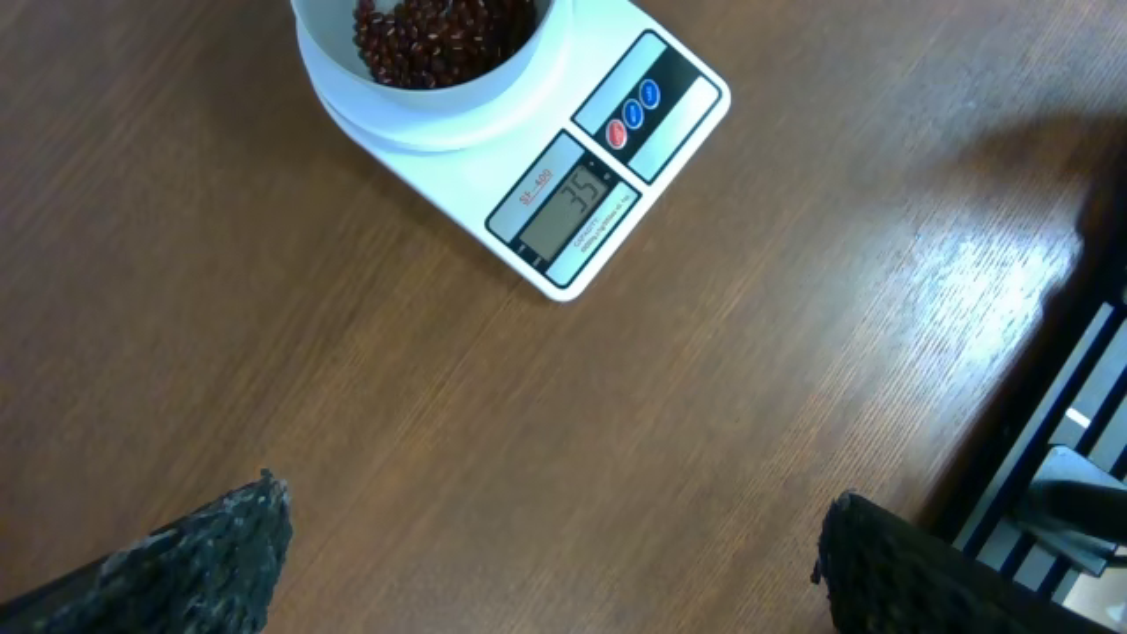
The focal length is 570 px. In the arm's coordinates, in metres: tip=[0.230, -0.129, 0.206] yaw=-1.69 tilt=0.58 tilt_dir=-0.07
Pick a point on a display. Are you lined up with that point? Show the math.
Display: pixel (567, 210)
Where the gripper would land: (575, 428)
Error right in the image ≈ -0.005 m
Error up in the image ≈ 0.114 m
Image right, in the arm's axes = (cos(yaw), sin(yaw)) = (cos(-1.69), sin(-1.69)) = (-0.119, -0.993)
Image up, in the arm's axes = (-sin(yaw), cos(yaw)) = (0.993, -0.119)
Move = error right · image right + error up · image up = -0.005 · (-0.119, -0.993) + 0.114 · (0.993, -0.119) = (0.114, -0.009) m
Target = tip + move = (0.230, -0.129) + (0.114, -0.009) = (0.344, -0.138) m
Distance to move = √(0.114² + (-0.009)²) = 0.114 m
Lined up (within 0.02 m)? 0.114 ≥ 0.02, so no
